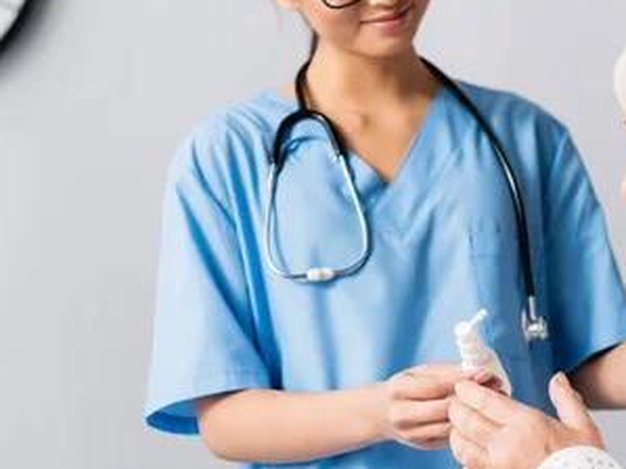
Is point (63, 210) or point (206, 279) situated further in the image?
point (63, 210)

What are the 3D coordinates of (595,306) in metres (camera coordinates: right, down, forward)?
(0.31, 0.08, 1.75)

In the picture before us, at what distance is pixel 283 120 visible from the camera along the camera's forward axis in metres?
1.72

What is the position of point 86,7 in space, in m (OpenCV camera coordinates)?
(-0.37, -0.37, 2.64)

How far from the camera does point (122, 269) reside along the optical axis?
267 centimetres

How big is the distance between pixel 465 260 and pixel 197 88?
1085mm

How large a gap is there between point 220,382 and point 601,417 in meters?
1.19

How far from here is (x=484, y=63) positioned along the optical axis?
2.63 metres

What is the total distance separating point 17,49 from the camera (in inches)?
104

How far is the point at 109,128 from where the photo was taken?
8.71 feet

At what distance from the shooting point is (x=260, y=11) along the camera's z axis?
104 inches

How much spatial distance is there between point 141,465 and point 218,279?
1.07 m

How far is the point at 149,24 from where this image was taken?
104 inches

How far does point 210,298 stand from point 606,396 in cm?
45

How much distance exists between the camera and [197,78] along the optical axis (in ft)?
8.71

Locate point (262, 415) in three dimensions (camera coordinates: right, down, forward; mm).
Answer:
(-49, 179, 1622)

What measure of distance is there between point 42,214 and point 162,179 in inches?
7.9

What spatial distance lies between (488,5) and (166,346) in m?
1.13

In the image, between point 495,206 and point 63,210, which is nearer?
point 495,206

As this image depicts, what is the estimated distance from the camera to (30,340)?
2.67 m

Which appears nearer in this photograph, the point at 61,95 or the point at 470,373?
the point at 470,373
